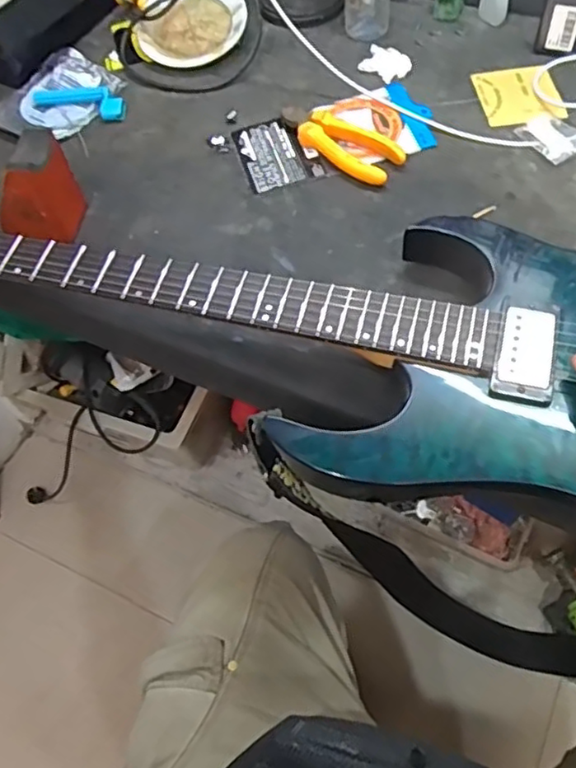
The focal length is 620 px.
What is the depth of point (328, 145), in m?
0.671
